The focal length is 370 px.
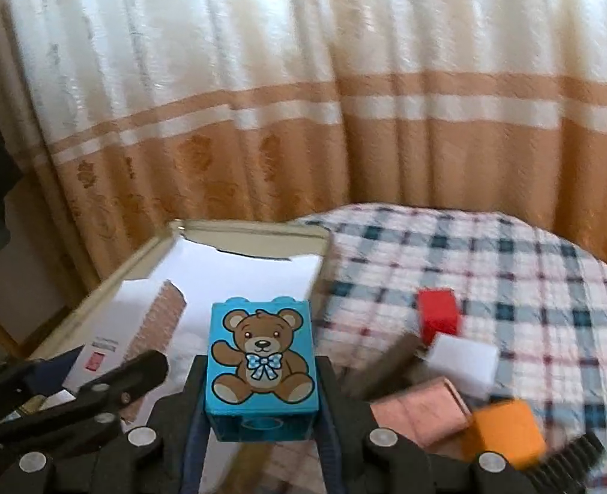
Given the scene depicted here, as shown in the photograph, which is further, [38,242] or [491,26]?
[38,242]

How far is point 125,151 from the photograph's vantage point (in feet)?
2.387

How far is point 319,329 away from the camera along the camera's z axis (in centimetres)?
32.3

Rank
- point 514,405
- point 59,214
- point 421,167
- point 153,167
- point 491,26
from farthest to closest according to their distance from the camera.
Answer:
point 59,214 > point 153,167 > point 421,167 > point 491,26 > point 514,405

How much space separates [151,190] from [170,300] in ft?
2.197

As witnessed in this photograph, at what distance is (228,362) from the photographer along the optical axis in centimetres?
9.9

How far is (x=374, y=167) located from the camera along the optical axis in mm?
547

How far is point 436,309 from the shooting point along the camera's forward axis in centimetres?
27.8

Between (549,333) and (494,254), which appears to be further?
(494,254)

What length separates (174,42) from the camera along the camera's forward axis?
58.4 cm

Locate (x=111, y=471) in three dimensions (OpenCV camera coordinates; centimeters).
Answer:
(-3.8, 4.6, 5.8)

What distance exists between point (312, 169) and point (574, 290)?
1.474ft

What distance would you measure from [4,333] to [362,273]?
92.7 cm

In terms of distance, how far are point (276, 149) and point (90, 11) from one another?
0.518 meters

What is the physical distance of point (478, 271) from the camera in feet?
1.166

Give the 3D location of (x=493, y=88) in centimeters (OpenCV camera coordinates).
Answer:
(25.2, -20.7, 40.5)

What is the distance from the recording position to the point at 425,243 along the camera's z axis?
413 millimetres

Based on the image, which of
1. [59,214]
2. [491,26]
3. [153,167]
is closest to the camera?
[491,26]

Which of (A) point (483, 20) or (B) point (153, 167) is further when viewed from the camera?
(B) point (153, 167)

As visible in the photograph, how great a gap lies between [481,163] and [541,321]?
252 mm

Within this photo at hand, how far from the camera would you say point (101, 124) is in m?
0.789

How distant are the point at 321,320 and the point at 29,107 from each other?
1040 mm

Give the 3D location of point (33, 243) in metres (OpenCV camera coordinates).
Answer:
(-0.996, -0.028, 1.110)
